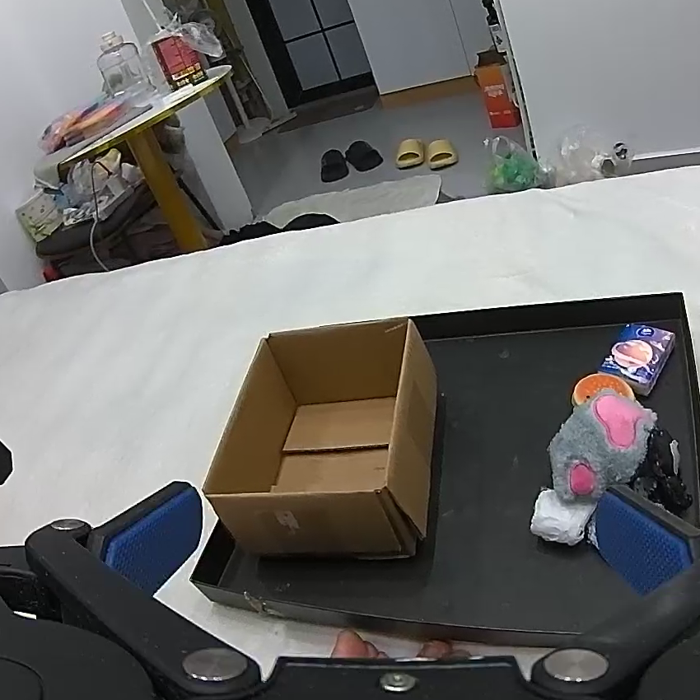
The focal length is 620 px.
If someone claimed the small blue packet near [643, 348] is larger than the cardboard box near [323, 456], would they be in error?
yes
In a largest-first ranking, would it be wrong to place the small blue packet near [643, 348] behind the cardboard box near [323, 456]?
no
